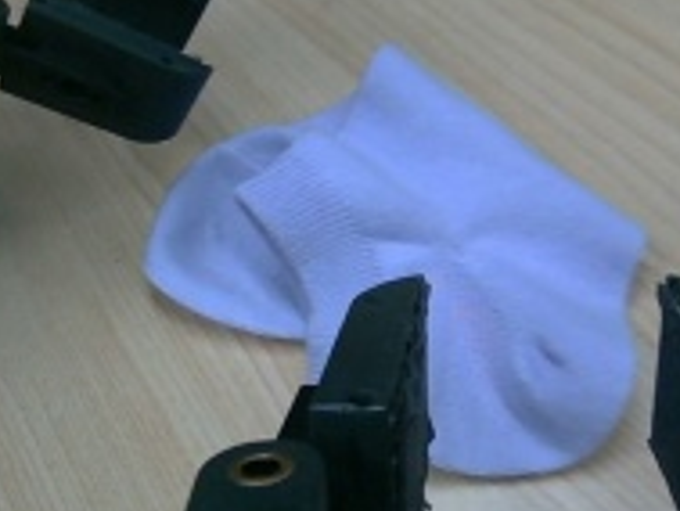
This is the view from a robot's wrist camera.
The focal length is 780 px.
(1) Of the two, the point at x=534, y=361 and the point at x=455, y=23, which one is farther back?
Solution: the point at x=455, y=23
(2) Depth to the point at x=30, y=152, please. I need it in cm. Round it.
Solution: 25cm
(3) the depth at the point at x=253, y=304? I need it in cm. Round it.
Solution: 19cm
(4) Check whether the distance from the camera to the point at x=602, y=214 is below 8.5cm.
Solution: nope
